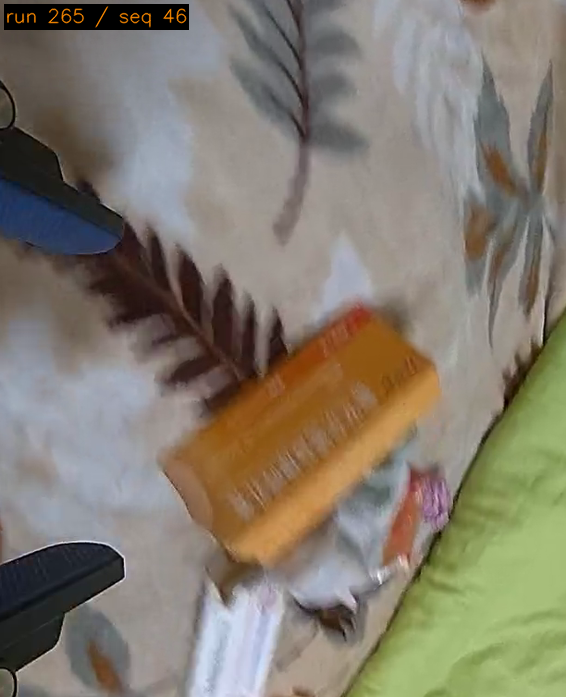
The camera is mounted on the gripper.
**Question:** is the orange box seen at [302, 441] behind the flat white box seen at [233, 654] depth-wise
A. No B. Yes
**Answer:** A.

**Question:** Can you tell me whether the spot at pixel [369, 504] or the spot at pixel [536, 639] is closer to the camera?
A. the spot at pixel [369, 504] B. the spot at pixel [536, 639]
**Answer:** A.

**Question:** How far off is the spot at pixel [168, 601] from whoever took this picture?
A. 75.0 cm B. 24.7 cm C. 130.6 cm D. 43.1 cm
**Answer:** B.

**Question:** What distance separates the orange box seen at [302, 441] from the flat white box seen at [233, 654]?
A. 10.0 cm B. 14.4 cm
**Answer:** B.

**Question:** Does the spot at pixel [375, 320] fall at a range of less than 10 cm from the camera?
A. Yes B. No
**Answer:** B.

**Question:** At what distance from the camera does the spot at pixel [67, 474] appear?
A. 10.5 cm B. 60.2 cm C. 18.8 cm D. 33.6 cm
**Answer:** C.

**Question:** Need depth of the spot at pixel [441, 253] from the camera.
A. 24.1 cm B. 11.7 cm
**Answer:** A.

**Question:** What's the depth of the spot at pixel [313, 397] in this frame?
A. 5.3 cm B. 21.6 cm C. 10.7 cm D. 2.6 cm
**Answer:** B.

